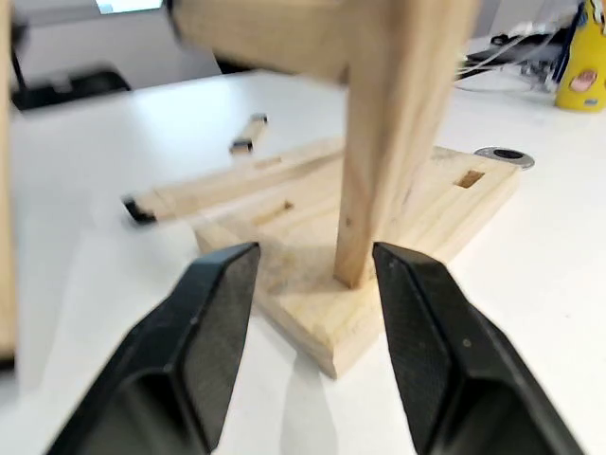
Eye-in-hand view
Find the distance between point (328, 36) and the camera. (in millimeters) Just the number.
83
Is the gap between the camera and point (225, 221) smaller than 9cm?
No.
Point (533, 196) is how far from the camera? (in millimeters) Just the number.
253
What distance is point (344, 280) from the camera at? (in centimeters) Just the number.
14.9
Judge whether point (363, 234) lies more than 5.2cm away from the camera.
Yes.
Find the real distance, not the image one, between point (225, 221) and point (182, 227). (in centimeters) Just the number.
5.7
